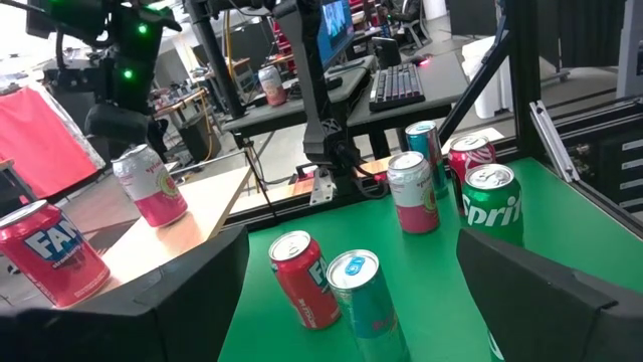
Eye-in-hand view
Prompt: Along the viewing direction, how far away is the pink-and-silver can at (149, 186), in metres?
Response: about 0.482 m

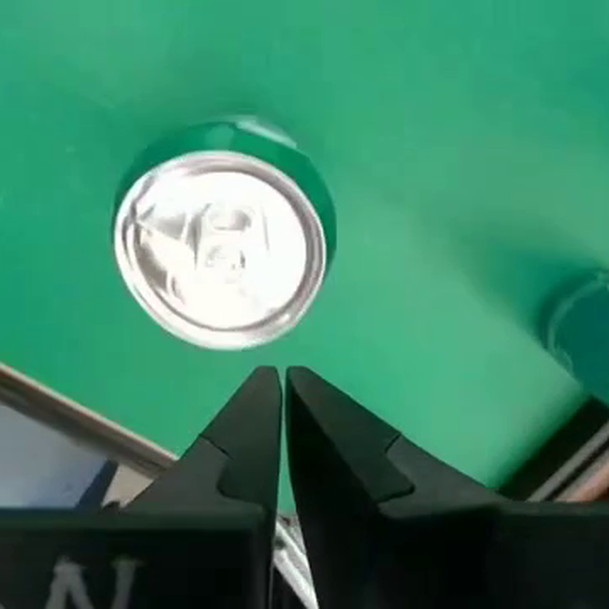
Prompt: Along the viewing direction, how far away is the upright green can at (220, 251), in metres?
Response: about 0.145 m

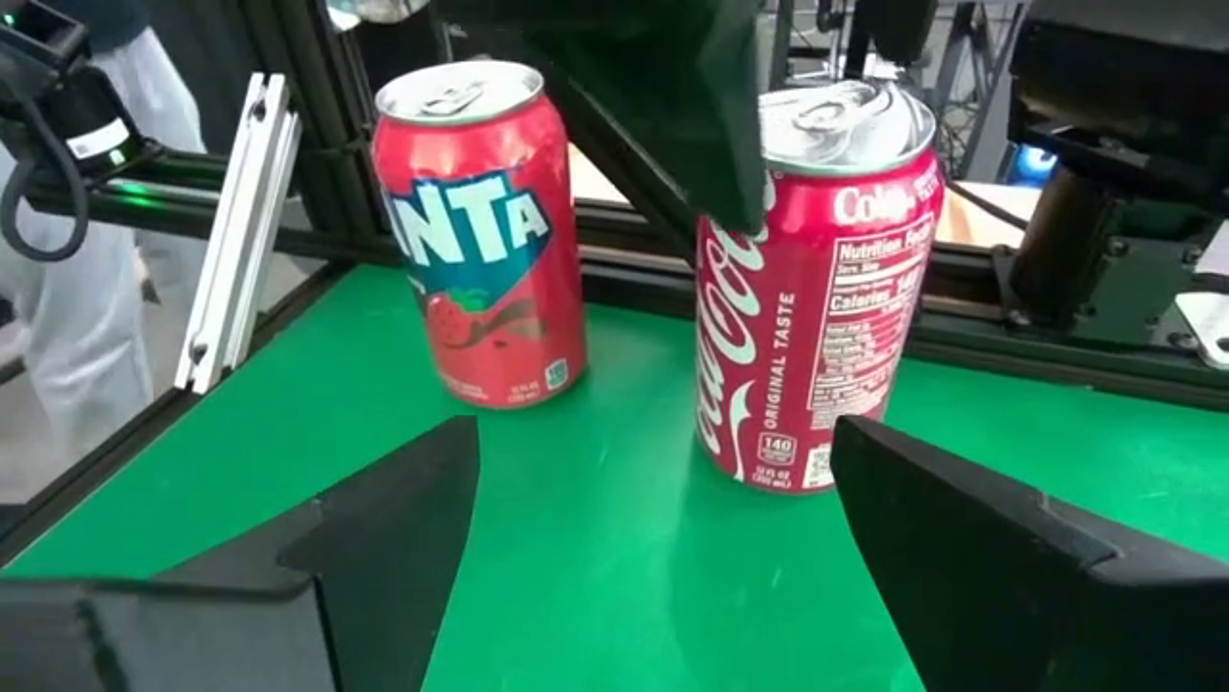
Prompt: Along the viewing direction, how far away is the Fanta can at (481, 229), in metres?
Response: about 0.198 m

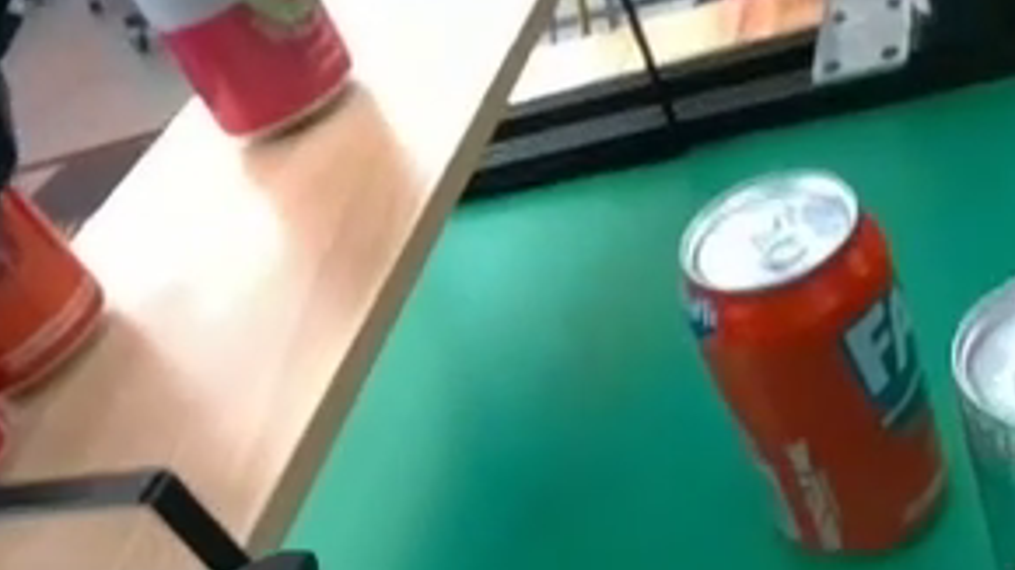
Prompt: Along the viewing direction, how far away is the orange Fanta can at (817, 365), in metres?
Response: about 0.335 m

